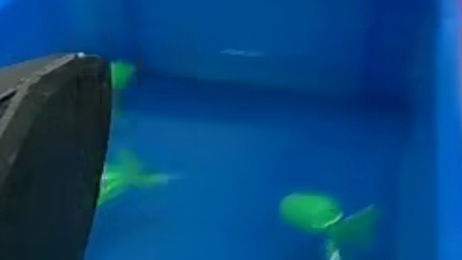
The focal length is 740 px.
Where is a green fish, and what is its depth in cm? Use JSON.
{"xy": [315, 213], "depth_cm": 28.1}
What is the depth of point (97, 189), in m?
0.096
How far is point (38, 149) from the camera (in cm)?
7.0
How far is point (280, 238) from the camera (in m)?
0.272
